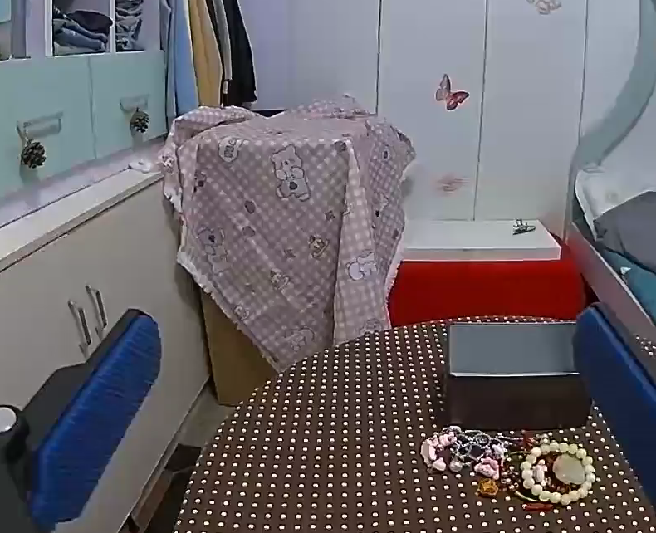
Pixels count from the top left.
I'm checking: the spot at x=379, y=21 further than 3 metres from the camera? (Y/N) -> N
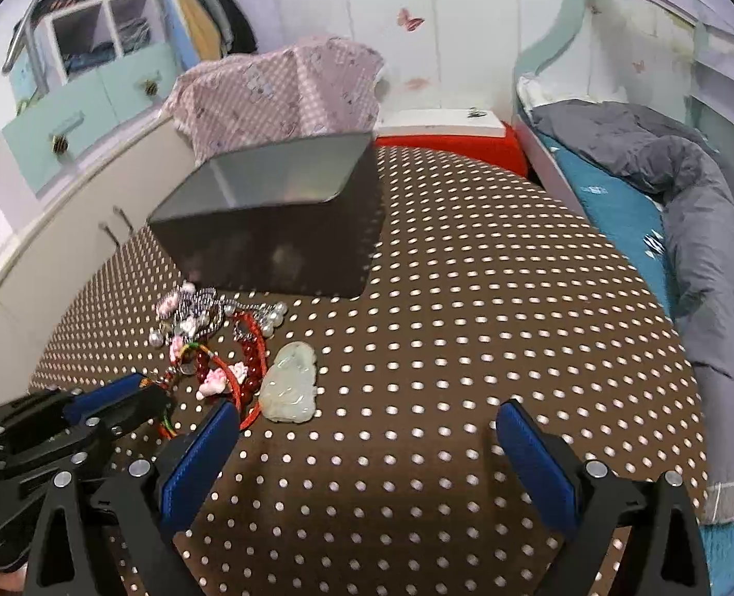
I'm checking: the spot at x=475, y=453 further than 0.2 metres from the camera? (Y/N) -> N
